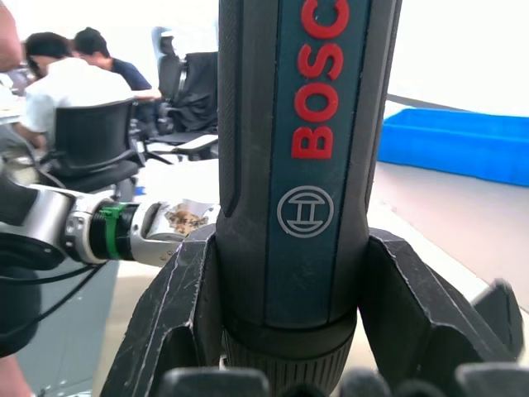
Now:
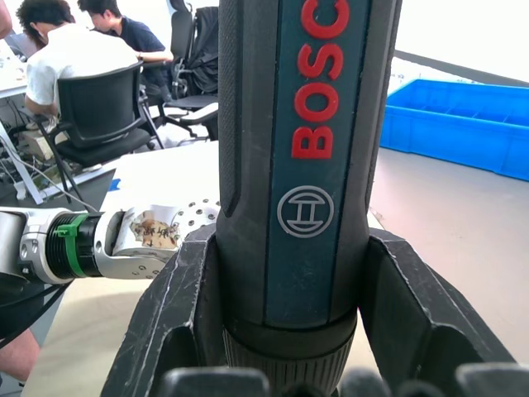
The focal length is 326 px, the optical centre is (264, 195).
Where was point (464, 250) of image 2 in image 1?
[466, 229]
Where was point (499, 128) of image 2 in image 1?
[479, 139]
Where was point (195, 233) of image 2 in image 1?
on the gripper
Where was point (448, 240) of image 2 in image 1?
[451, 223]
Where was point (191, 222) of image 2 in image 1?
hidden
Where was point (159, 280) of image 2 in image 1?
on the gripper
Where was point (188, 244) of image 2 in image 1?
on the gripper
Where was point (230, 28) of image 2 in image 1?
on the gripper
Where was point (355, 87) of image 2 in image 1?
on the gripper
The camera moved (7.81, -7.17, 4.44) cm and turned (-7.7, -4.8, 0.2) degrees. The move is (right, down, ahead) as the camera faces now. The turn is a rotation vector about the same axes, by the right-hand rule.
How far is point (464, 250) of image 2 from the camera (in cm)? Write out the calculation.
Same point in image 1: (466, 229)
Lens distortion: small
Corrected for the turn = (466, 229) rotated by (7.7, 4.8, -0.2) degrees = (505, 185)
Parallax in y = 185 - 250 = -65 px
Pixels from centre = 185 - 195 = -10 px
Depth = (focal length * move down - pixels from centre * move ahead) / parallax = (326 * (-7.17) - (-10) * 4.44) / (-65) = (-2337.42 - (-44.4)) / (-65) = -2293.02 / (-65) = 35.3 cm
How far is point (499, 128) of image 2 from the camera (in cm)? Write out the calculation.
Same point in image 1: (479, 139)
Lens distortion: small
Corrected for the turn = (479, 139) rotated by (7.7, 4.8, -0.2) degrees = (529, 86)
Parallax in y = 86 - 128 = -42 px
Pixels from centre = 86 - 195 = -109 px
Depth = (focal length * move down - pixels from centre * move ahead) / parallax = (326 * (-7.17) - (-109) * 4.44) / (-42) = (-2337.42 - (-483.96)) / (-42) = -1853.46 / (-42) = 44.1 cm
